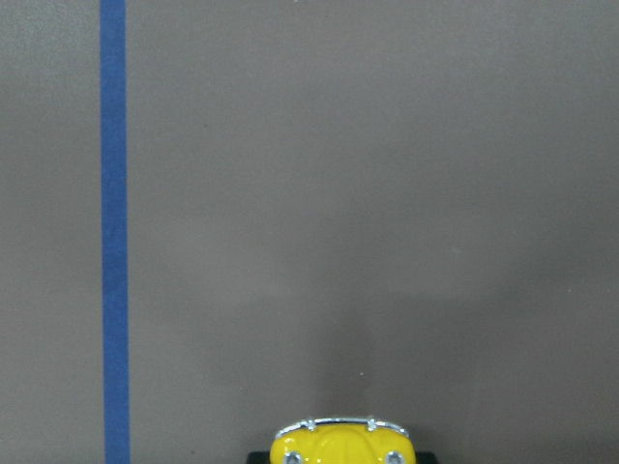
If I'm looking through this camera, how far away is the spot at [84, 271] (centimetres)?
18.2 centimetres

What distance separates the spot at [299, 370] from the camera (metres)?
0.183 metres

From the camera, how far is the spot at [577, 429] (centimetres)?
18.5 centimetres

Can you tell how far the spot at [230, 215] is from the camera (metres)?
0.182 metres

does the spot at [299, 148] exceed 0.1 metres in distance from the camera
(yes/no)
yes

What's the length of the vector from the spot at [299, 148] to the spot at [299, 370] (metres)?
0.091 metres

